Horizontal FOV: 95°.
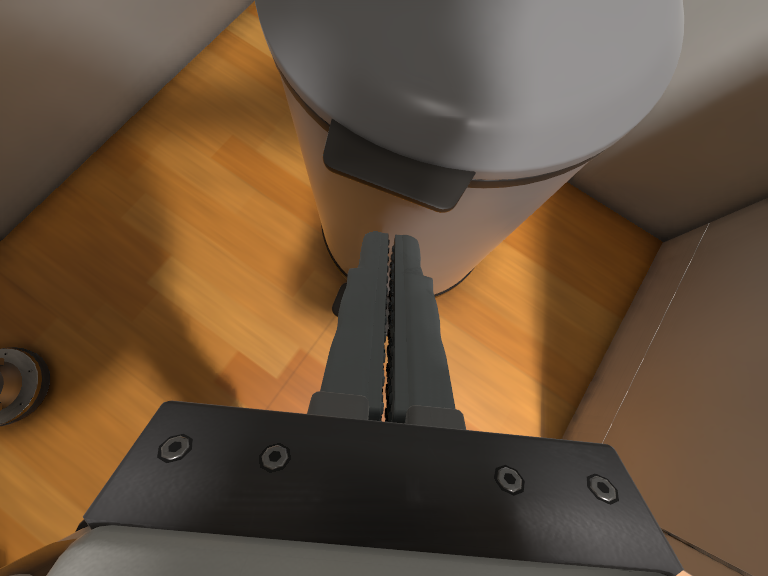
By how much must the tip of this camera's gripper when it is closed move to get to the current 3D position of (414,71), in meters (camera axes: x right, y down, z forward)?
(0.011, -0.082, -0.004)

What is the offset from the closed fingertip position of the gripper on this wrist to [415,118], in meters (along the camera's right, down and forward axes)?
(0.012, -0.062, -0.001)

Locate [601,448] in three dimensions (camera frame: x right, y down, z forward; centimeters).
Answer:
(3.9, 2.9, 6.3)

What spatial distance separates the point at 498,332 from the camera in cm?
52.1

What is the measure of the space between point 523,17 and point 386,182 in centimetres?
9.8

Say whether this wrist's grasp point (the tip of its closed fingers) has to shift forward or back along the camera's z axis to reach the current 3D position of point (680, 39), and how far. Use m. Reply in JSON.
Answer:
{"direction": "forward", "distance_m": 0.029}

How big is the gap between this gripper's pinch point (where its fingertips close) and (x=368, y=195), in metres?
0.084

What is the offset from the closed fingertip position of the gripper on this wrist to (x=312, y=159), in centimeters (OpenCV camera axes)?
(-5.5, -7.6, 9.3)

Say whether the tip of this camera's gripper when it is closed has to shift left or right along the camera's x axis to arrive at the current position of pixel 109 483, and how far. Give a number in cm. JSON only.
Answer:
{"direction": "left", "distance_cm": 4.1}

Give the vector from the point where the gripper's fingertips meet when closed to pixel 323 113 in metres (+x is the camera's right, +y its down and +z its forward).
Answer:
(-0.034, -0.071, 0.014)

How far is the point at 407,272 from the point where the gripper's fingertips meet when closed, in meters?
0.039

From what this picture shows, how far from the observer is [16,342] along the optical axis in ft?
1.569

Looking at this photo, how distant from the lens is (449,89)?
0.163m

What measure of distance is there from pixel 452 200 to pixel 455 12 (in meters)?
0.084

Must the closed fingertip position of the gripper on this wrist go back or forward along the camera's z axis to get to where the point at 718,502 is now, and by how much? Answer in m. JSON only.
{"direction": "forward", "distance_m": 0.103}

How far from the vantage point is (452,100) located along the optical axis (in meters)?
0.163

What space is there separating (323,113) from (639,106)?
16.3 cm

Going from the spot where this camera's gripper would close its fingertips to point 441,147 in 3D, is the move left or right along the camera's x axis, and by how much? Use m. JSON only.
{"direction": "right", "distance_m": 0.025}

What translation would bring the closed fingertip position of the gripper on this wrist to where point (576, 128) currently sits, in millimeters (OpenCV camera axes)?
(91, -60, 5)

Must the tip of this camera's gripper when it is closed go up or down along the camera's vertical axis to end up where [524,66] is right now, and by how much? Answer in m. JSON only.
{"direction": "up", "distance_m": 0.085}
